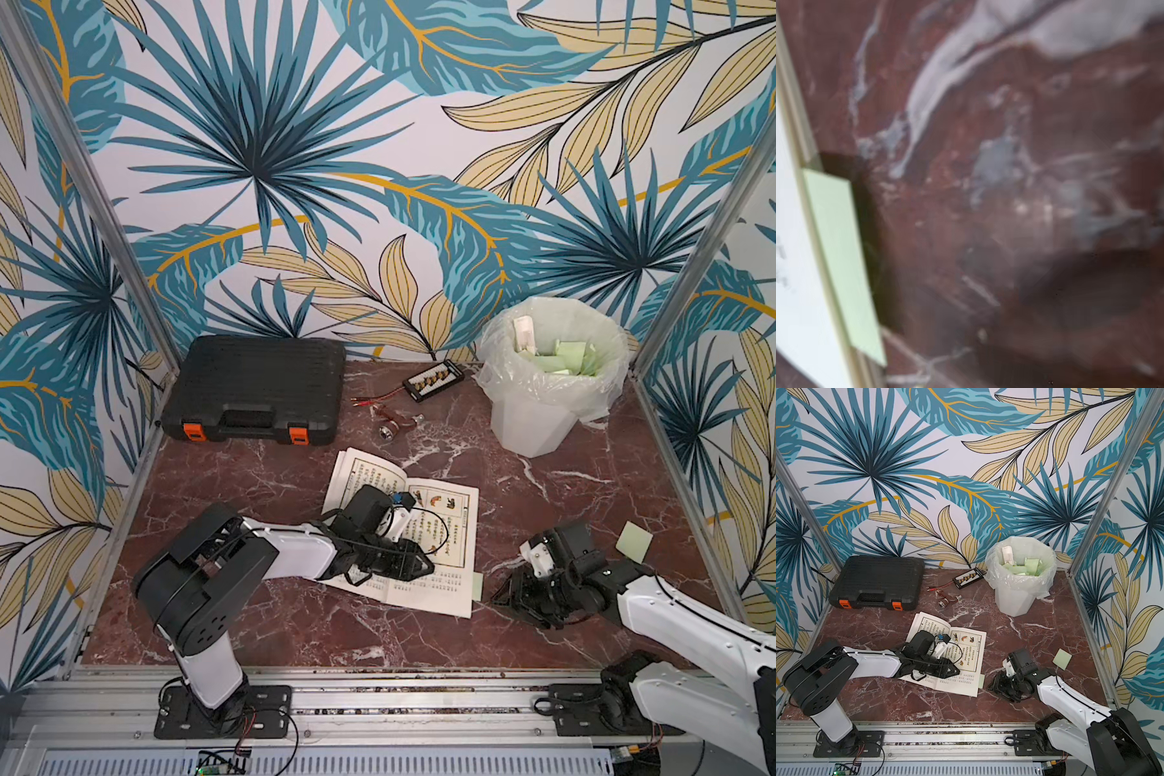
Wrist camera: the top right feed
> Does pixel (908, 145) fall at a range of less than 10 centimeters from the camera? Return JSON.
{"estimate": true}
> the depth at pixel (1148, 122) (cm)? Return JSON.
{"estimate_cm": 5.6}
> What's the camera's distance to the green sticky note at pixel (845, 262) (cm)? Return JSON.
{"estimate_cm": 11.5}
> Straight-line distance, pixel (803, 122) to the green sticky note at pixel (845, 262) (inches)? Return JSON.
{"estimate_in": 1.5}
